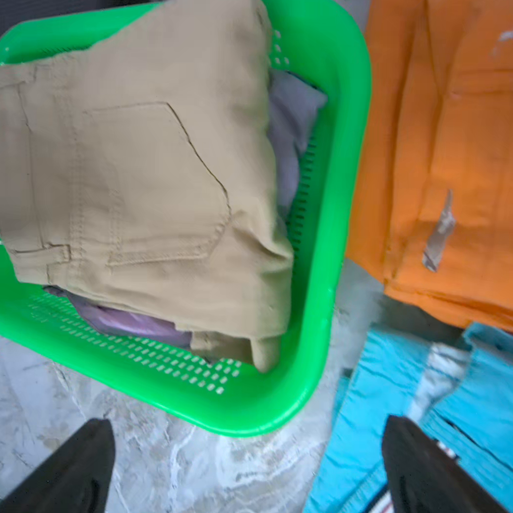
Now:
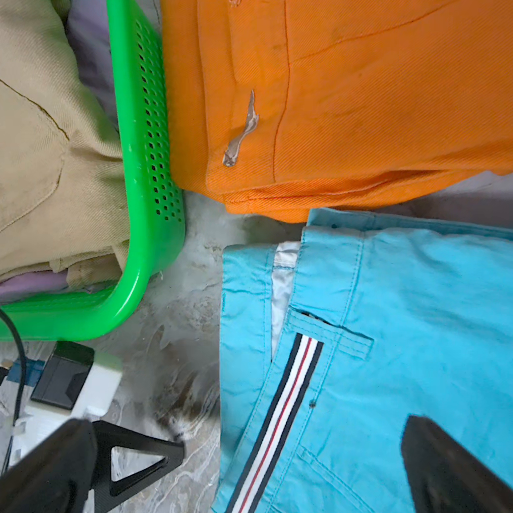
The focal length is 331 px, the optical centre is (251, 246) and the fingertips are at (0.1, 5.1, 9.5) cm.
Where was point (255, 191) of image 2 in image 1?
[434, 292]
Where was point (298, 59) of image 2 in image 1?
out of view
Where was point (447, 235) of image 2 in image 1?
out of view
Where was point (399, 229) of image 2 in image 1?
out of view
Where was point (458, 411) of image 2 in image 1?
out of view
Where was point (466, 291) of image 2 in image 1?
out of view
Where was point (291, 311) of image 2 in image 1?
[435, 415]
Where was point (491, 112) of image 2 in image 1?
out of view
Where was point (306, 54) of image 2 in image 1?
out of view
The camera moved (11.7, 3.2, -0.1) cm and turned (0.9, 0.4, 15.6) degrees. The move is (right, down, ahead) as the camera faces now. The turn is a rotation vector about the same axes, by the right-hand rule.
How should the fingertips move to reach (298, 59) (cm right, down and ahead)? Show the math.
In image 1: out of view, so can't triangulate
Depth by eye ~ 20.8 cm
Right of the camera ~ 3.0 cm
Down from the camera ~ -10.9 cm
From the fingertips = (right, down, depth) - fingertips = (3.0, -10.9, 20.8) - (0.1, 5.1, 9.5) = (2.9, -16.0, 11.3) cm
Between the fingers? no
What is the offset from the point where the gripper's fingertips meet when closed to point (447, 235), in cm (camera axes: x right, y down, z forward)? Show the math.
In image 1: out of view, so can't triangulate
Depth by eye ~ 18.6 cm
Right of the camera = (x - centre x) * depth / focal length = (447 - 251) * 18.6 / 331 = 11.0 cm
Down from the camera = (y - centre y) * depth / focal length = (235 - 246) * 18.6 / 331 = -0.6 cm
From the fingertips = (right, down, depth) - fingertips = (11.0, -0.6, 18.6) - (0.1, 5.1, 9.5) = (10.9, -5.7, 9.1) cm
Between the fingers? no
